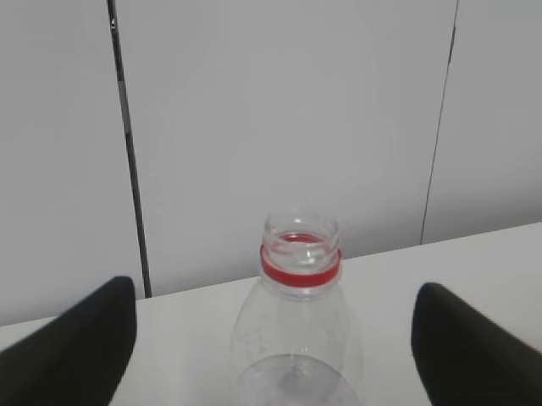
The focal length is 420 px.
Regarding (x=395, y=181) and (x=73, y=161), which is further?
(x=395, y=181)

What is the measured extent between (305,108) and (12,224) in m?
0.311

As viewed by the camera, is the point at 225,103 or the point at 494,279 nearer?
the point at 225,103

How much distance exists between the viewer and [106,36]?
1.178 ft

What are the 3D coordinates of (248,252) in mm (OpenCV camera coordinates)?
(-27, 76, 499)

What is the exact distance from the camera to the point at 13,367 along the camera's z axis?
0.071m

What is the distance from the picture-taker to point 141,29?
36.6 centimetres

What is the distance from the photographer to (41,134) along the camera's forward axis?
0.371m

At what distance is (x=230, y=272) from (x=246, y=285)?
3.0 cm

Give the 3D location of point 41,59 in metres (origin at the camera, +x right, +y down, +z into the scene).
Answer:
(-0.190, -0.108, 0.350)

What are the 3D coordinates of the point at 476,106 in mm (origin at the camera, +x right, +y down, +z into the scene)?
(268, -108, 549)

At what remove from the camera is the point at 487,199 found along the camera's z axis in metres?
0.627

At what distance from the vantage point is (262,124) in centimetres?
44.4

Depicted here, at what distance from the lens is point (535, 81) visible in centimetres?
57.3

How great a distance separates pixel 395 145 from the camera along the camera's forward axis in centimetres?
52.4

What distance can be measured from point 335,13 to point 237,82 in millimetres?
124

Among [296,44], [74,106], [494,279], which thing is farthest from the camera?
[494,279]

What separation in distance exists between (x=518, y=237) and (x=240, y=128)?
428 millimetres

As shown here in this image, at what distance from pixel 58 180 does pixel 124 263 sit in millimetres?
110

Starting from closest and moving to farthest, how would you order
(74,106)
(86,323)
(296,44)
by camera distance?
(86,323)
(74,106)
(296,44)

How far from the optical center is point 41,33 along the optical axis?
1.125 feet

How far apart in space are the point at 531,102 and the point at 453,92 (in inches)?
5.71

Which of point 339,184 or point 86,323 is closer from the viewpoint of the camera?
point 86,323
